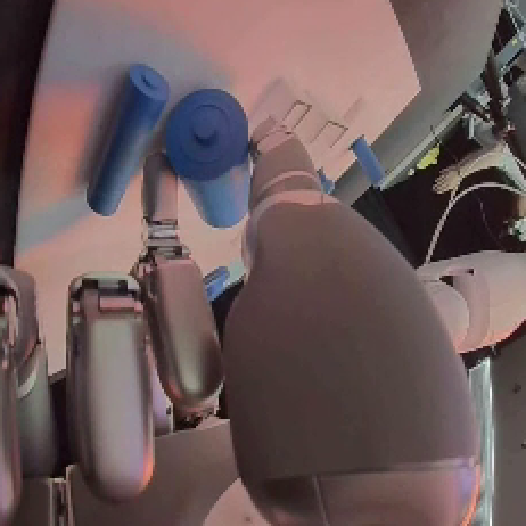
required jaw opening for the blue cylinder at (144, 94) - 1.4 cm
approx. length of the blue cylinder at (144, 94) - 5.0 cm
